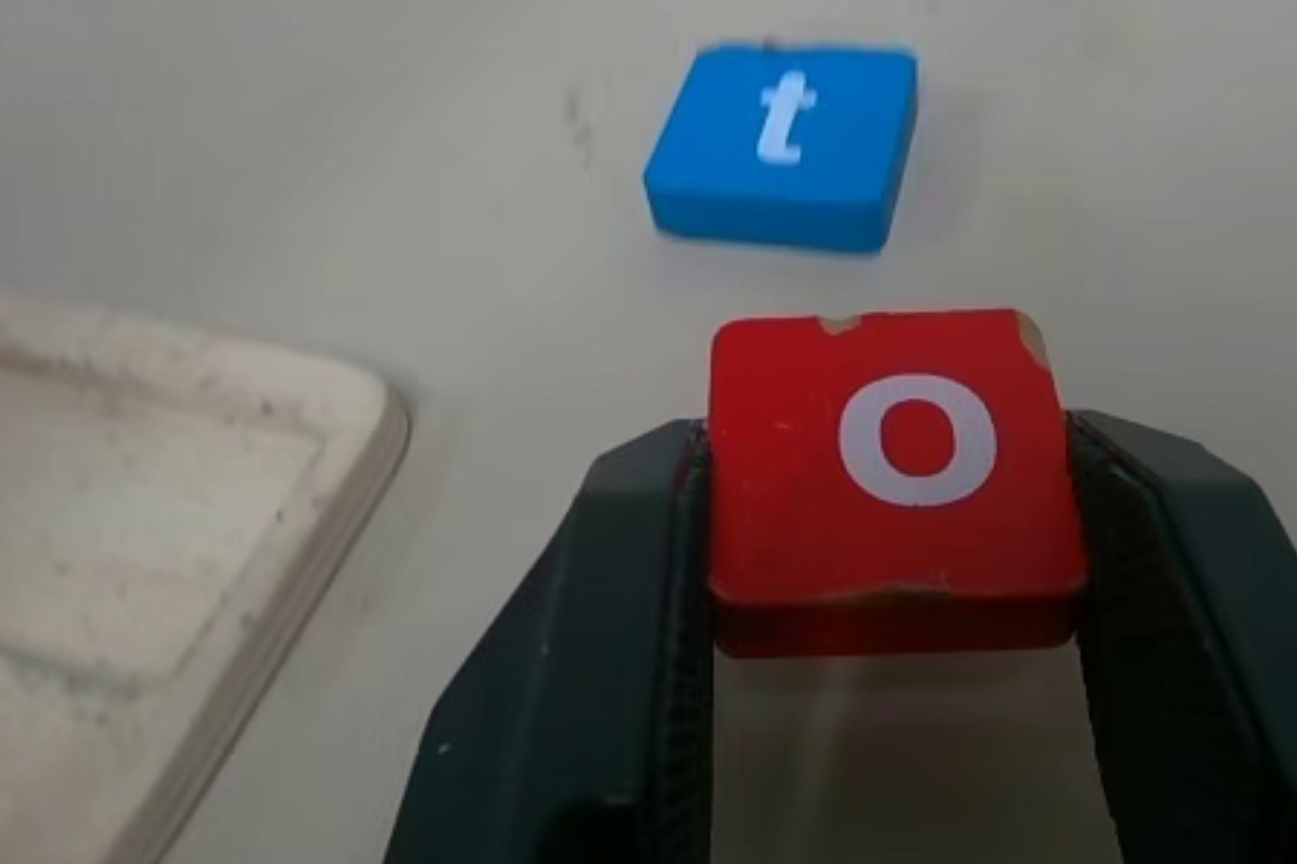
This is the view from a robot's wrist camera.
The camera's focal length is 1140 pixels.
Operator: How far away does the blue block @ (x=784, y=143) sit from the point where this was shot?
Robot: about 14.2 cm
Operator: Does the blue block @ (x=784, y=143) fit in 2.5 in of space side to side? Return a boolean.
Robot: true
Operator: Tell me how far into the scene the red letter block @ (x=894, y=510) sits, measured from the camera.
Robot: about 9.0 cm
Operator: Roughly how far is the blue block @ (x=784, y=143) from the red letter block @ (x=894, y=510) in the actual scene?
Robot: about 6.5 cm
